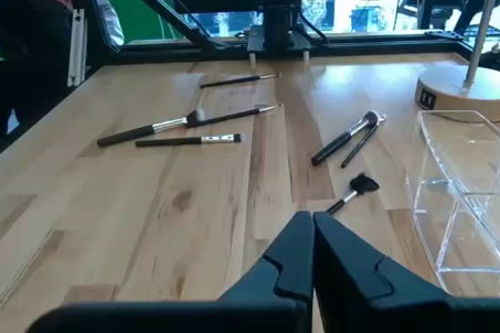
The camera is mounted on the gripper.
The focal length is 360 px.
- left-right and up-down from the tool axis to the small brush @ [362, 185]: 71 mm right; 93 mm down
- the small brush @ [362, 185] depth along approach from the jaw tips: 236 mm
